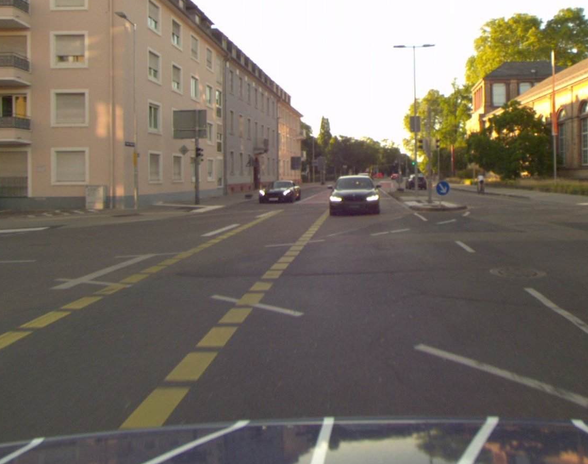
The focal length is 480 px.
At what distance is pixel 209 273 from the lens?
8.62 metres

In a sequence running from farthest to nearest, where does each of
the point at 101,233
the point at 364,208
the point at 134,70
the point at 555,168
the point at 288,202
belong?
the point at 555,168
the point at 288,202
the point at 134,70
the point at 364,208
the point at 101,233

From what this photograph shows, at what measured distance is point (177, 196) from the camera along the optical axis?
1138 inches

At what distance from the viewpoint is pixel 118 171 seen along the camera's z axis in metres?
22.6

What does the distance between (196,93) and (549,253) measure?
2701cm

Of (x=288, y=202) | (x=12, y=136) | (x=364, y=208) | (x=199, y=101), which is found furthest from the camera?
(x=199, y=101)

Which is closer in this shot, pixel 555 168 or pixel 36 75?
pixel 36 75

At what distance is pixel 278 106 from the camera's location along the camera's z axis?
58888mm

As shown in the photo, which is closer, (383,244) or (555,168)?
(383,244)

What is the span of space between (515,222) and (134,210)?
16380mm

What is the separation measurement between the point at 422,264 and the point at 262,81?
43.2 metres

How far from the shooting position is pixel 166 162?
2705cm

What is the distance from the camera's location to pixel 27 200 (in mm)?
23052

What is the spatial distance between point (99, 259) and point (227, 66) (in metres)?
30.8

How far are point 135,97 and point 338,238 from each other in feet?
47.4

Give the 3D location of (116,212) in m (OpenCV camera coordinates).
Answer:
(-7.52, -0.92, 21.51)

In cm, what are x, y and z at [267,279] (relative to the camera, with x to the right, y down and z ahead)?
(-38, 72, 791)

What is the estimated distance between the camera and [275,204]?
87.5ft

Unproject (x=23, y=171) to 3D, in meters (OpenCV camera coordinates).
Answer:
(-12.27, -2.88, 22.99)

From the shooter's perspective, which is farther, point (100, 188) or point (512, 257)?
point (100, 188)

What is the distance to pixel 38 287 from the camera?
8.04 m

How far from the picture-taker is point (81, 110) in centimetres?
2241

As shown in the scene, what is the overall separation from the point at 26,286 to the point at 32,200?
1692 centimetres
